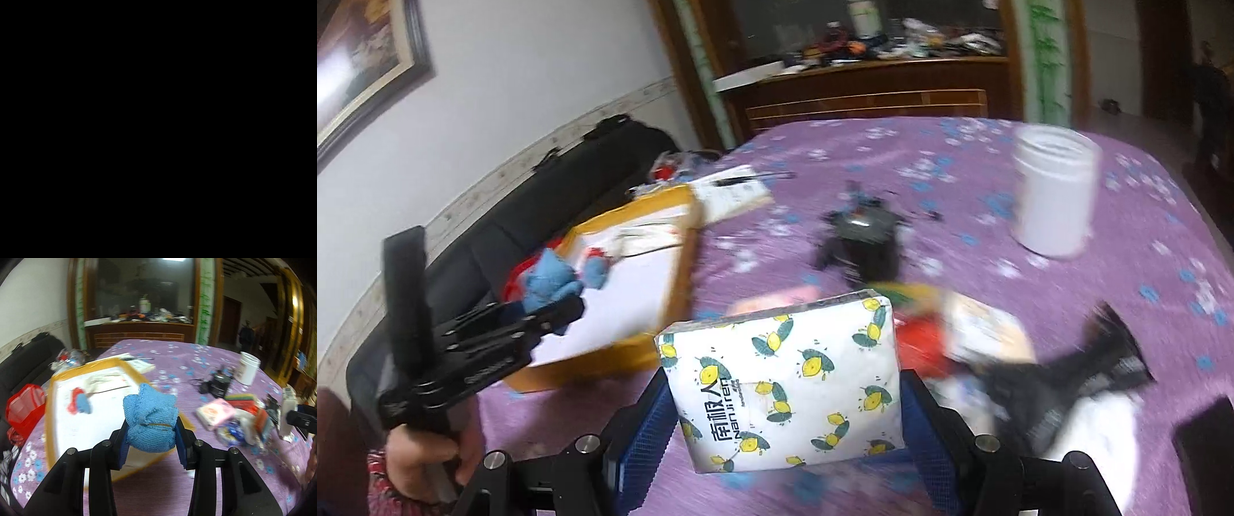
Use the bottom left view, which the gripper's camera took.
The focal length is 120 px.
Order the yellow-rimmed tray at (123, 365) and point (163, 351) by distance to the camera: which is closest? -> The yellow-rimmed tray at (123, 365)
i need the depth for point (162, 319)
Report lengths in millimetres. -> 1101 millimetres
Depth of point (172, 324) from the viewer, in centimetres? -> 109.2 centimetres
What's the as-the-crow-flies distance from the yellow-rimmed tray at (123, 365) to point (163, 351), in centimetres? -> 28.0 centimetres
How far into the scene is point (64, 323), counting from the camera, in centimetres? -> 120.7 centimetres
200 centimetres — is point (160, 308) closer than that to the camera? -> Yes
